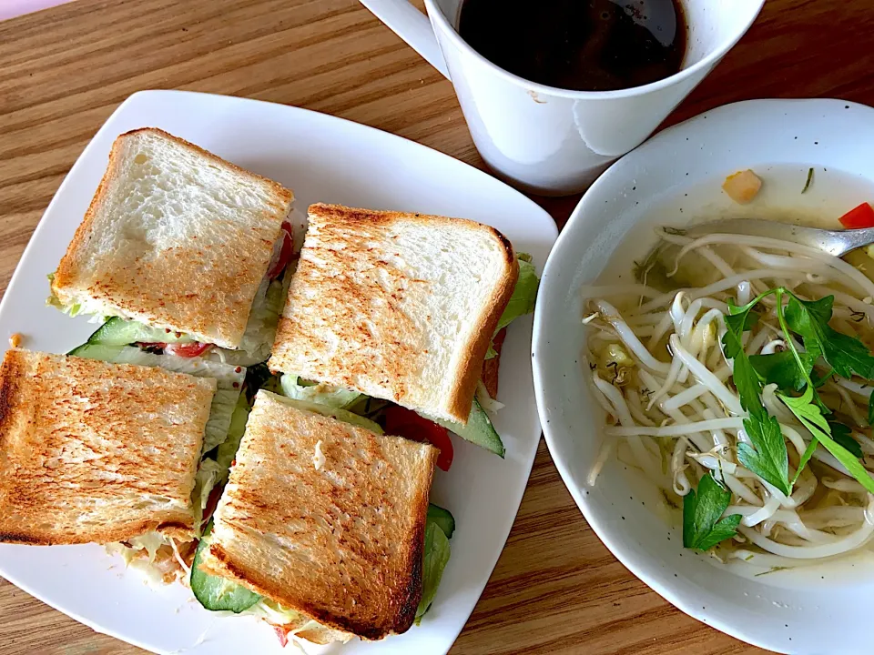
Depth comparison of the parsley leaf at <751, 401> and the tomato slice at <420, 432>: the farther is the tomato slice.
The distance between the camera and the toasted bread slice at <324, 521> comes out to 32.0 cm.
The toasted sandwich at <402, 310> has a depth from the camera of 32.7 cm.
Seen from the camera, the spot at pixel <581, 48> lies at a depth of 28.4 cm.
